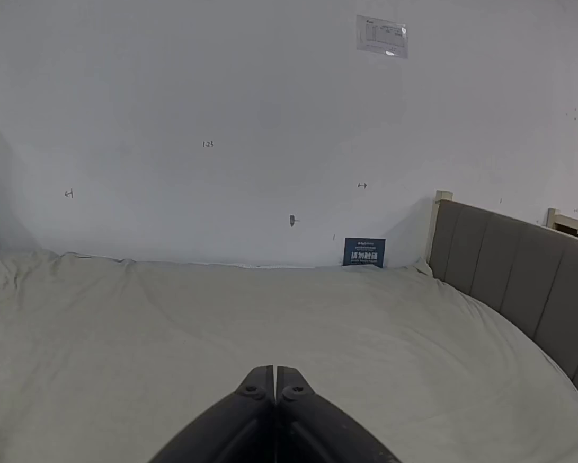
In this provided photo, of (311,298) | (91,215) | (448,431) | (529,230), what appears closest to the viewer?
(448,431)

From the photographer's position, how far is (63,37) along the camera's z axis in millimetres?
917

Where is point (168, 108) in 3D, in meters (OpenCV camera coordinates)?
(-0.468, -0.480, 1.053)

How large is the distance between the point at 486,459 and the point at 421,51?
1387mm

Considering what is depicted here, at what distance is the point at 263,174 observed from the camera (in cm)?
114.3

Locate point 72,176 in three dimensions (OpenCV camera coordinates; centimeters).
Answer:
(-93.5, -24.5, 106.9)

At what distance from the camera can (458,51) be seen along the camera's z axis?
107.8 centimetres

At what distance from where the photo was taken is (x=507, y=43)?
3.503 feet

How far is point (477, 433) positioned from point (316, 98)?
3.738ft

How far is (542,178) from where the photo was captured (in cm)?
122.7

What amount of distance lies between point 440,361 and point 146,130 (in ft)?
4.037

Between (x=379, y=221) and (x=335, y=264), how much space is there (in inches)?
10.07

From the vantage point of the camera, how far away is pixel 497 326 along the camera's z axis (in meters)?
0.642

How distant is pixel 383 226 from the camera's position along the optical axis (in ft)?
4.018

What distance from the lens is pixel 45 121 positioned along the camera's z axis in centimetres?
100.1

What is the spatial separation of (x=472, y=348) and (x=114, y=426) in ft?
2.445

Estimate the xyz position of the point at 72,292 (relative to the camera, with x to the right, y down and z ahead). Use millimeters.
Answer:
(-661, 183, 750)

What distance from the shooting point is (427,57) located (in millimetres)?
1081

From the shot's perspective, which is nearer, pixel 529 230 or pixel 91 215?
pixel 529 230

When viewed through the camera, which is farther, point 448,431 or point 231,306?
point 231,306

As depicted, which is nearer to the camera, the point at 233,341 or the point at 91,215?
the point at 233,341

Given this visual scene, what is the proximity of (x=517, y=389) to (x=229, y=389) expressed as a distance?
56.9 centimetres

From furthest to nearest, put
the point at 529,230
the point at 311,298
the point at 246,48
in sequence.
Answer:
1. the point at 246,48
2. the point at 311,298
3. the point at 529,230
